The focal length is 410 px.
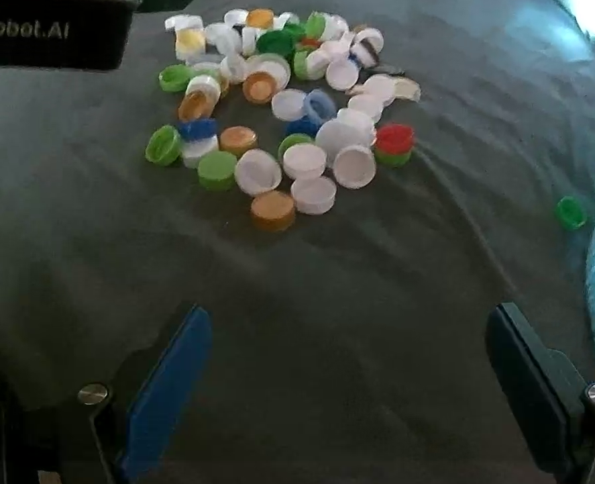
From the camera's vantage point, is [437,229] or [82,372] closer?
[82,372]

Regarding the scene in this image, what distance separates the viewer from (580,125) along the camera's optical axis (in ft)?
1.249

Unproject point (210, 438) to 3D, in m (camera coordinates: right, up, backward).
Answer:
(-0.049, -0.106, -0.203)

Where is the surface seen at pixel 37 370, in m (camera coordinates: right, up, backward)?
(-0.163, -0.083, -0.212)

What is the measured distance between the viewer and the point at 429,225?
0.284 metres

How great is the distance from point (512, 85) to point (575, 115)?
0.287 feet

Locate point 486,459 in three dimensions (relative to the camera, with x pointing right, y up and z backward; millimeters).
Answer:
(106, -132, -200)

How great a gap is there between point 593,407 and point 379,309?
0.185 m

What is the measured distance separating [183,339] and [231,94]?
304mm

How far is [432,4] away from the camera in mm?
517

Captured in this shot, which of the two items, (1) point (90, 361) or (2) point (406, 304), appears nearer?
(1) point (90, 361)

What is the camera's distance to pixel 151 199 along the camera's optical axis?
0.281 metres

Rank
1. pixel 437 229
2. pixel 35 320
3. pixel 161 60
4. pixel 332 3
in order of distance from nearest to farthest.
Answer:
pixel 35 320
pixel 437 229
pixel 161 60
pixel 332 3

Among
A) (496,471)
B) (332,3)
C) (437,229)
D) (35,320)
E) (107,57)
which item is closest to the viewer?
(107,57)

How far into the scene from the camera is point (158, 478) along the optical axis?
0.190 metres

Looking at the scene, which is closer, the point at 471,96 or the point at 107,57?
the point at 107,57

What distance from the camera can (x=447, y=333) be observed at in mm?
242

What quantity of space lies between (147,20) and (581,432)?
55.4 cm

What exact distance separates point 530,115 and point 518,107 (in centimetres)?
1.7

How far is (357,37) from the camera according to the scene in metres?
0.398

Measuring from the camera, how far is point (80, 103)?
34.2cm

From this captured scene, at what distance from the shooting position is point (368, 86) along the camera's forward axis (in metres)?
0.357

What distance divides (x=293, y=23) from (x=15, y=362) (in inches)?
16.07
